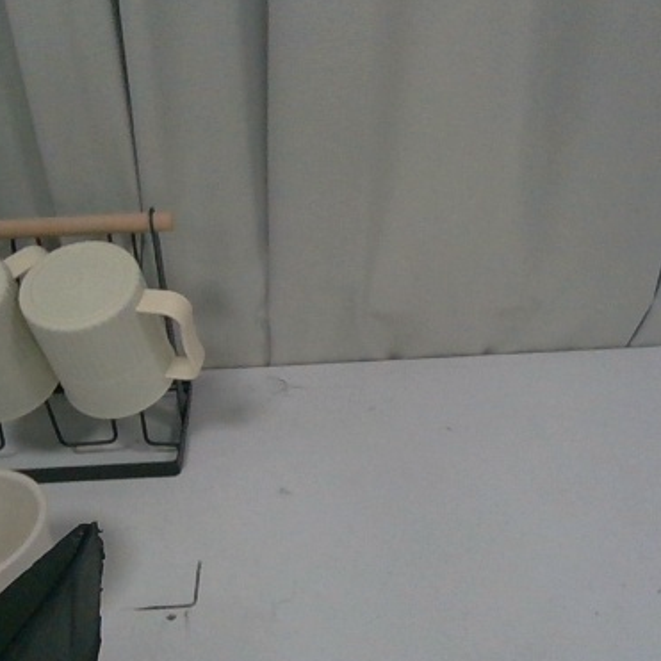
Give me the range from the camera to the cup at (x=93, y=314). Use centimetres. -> Its depth is about 41.5 cm.
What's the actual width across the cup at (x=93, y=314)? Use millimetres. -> 85 mm, roughly.
